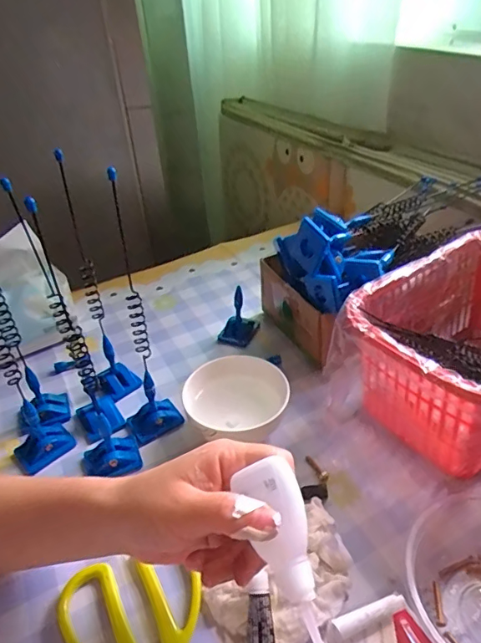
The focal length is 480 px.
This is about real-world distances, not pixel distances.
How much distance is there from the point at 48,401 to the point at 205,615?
0.24m

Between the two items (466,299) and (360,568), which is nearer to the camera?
(360,568)

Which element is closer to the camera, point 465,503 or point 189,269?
point 465,503

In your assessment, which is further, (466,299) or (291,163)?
(291,163)

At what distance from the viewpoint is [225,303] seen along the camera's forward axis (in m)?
0.58

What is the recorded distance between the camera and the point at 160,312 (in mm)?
578

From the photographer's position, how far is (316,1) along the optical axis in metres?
0.74

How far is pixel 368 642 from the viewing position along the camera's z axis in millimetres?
275

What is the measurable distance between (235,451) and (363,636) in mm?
131

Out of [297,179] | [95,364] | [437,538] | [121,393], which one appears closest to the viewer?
[437,538]

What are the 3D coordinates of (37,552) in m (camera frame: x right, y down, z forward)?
(-0.125, 0.141, 0.294)

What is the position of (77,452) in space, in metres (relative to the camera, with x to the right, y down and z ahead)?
(-0.142, 0.114, 0.418)

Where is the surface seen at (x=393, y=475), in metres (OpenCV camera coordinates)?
(0.122, 0.122, 0.382)

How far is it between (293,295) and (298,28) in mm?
562

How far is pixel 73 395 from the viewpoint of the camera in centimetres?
47.9

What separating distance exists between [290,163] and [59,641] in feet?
2.45

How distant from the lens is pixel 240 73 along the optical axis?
1075 mm

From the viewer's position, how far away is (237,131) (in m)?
0.93

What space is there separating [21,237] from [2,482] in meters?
0.26

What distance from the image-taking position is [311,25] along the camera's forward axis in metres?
0.77

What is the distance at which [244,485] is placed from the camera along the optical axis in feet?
0.82

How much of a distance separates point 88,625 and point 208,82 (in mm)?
1076

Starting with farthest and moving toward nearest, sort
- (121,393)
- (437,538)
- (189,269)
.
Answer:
(189,269), (121,393), (437,538)
